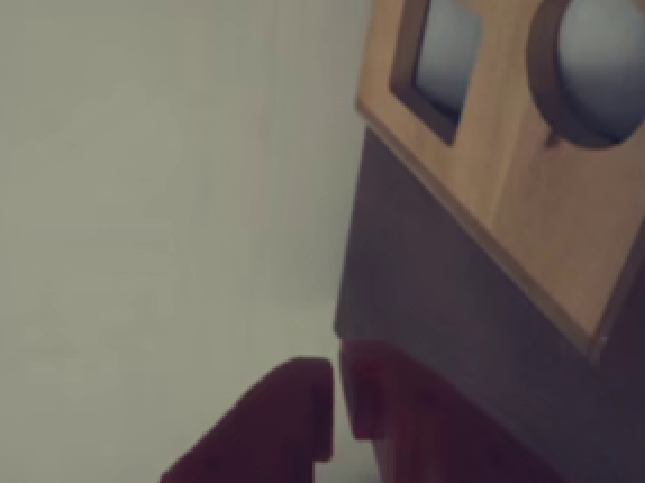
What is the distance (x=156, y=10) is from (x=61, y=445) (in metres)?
0.234

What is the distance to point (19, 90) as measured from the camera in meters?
0.835

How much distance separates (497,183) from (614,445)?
0.172m

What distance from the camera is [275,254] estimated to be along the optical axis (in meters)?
0.926

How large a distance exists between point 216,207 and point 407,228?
0.088m

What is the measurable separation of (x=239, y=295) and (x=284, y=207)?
0.051 m

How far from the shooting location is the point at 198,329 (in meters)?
0.935

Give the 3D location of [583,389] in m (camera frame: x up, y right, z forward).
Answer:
(-0.062, 0.109, 0.835)

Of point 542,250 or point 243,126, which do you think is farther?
point 243,126

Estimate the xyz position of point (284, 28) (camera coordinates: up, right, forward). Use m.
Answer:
(0.095, -0.017, 0.860)

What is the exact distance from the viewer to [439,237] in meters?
0.872

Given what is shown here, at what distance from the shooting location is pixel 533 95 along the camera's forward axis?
0.685 metres

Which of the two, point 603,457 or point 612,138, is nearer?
point 612,138

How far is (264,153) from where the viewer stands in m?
0.894

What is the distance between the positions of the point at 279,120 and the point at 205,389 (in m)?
0.152

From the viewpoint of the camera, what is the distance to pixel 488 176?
0.713 meters

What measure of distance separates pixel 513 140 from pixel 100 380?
30.8 cm

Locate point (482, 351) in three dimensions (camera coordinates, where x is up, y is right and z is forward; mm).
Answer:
(-49, 70, 878)

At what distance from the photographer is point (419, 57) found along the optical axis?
0.760 meters

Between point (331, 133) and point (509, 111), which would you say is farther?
point (331, 133)

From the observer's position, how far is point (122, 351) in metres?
0.926
